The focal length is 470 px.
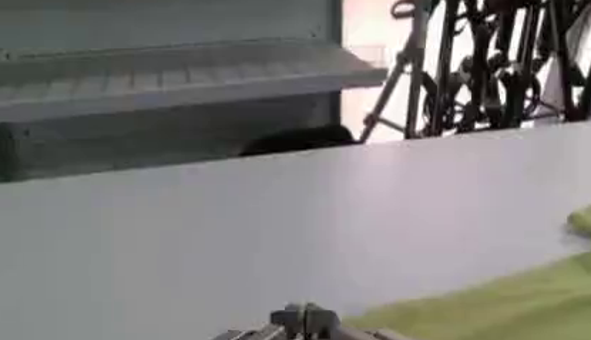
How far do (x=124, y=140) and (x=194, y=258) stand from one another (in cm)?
102.0

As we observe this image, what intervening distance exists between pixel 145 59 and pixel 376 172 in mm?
863

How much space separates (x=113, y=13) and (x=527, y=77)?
1101mm

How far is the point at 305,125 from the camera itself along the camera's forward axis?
4.531 feet

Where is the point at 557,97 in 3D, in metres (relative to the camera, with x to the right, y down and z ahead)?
(0.814, -0.223, 1.511)

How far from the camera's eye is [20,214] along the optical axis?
0.375 meters

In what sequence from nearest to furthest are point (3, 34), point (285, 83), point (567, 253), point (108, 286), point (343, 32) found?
point (108, 286) → point (567, 253) → point (285, 83) → point (3, 34) → point (343, 32)

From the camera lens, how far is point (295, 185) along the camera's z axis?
1.386ft

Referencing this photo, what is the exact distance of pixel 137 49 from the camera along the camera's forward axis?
121.5 centimetres

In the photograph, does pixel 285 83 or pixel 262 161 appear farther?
pixel 285 83

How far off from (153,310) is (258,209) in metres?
0.133

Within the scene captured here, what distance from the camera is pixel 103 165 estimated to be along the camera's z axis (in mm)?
1264

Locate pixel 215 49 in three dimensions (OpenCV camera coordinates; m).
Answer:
(-0.205, -0.308, 1.218)

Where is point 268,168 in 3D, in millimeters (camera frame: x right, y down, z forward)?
(-26, -1, 452)

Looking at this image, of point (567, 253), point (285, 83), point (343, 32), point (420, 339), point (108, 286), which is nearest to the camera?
point (420, 339)

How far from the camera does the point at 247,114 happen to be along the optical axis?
1.324 m

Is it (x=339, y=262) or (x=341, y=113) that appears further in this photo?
(x=341, y=113)

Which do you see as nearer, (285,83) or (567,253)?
(567,253)

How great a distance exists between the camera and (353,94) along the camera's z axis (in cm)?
145.0

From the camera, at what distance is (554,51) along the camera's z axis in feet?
4.614

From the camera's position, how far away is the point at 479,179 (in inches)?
17.01

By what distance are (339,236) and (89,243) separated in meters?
0.185

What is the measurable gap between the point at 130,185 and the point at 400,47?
115.7 centimetres
